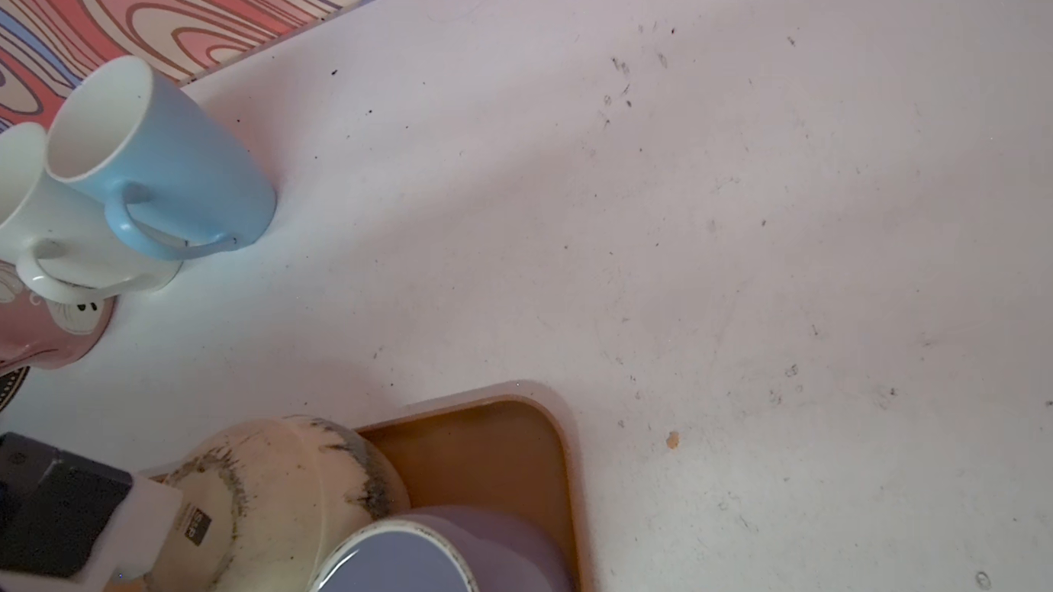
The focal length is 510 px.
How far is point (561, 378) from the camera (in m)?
0.28
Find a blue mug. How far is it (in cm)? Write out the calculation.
Pixel: (139, 149)
Edges: (109, 225), (209, 117)
Apparent size = √((209 − 109)² + (225 − 117)²) = 147 px
Real size ≈ 8.7 cm
Depth = focal length × real size / apparent size = 510 × 8.7 / 147 = 30.2 cm
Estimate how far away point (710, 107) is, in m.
0.30
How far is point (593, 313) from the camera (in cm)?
28.4
